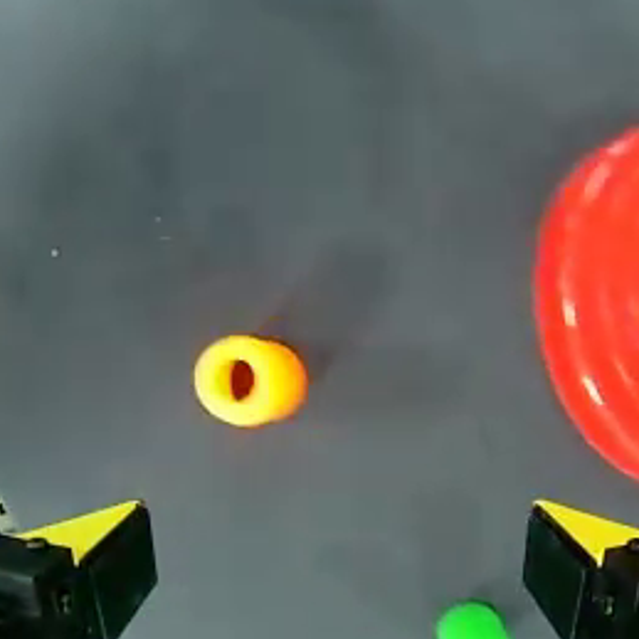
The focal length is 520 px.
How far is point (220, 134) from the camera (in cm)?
21.9
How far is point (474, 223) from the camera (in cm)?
21.2
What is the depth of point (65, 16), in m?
0.23
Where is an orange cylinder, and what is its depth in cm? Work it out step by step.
Pixel: (247, 376)
Edges: (251, 336), (251, 425)
Span in the image = 425 - 336 = 89 px
Physical span ~ 2.7 cm
Distance = focal length * physical span / span in the image = 520 * 2.7 / 89 = 15.8 cm
